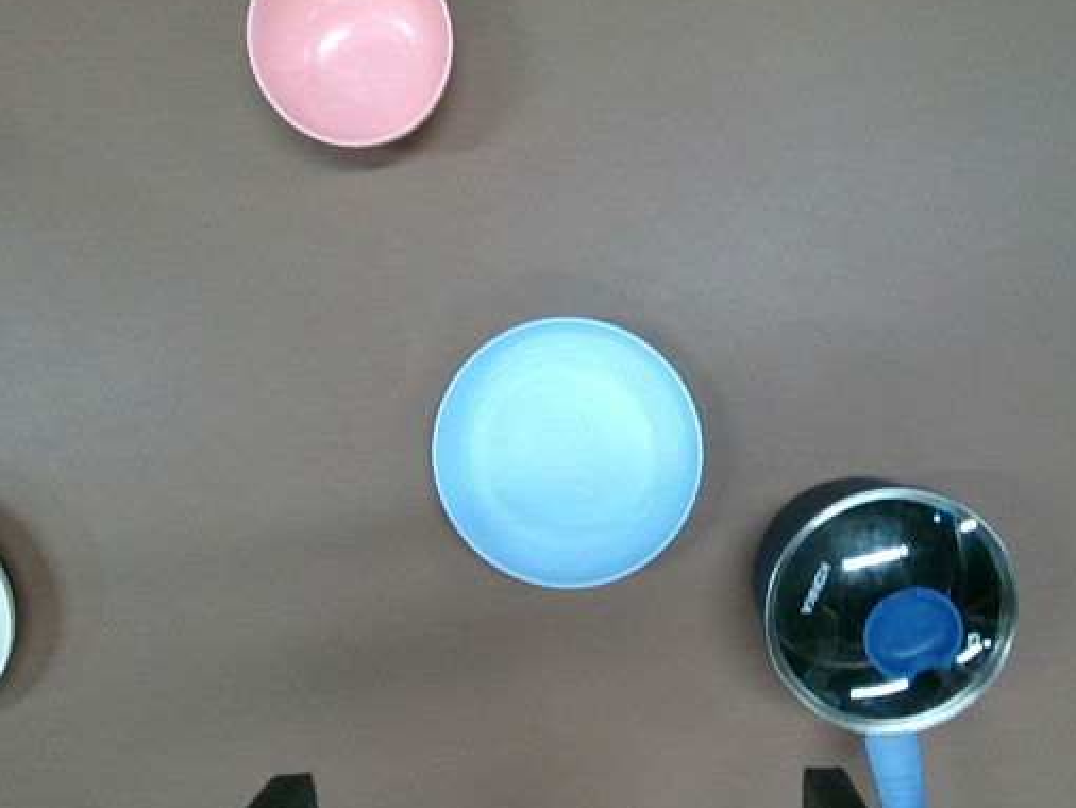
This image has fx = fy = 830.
Q: Could a parallel gripper set to 11 cm close around the blue plate @ (568, 451)?
A: no
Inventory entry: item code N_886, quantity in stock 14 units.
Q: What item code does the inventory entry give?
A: Item code N_886
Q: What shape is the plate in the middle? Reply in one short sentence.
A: The plate is round.
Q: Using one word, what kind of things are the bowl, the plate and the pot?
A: Kitchenware
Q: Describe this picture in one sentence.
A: A pink bowl, a light blue plate and a dark pot with a glass lid sit on a plain brownish-grey surface, with the edge of a pale object at the left and two dark gripper tips at the bottom.
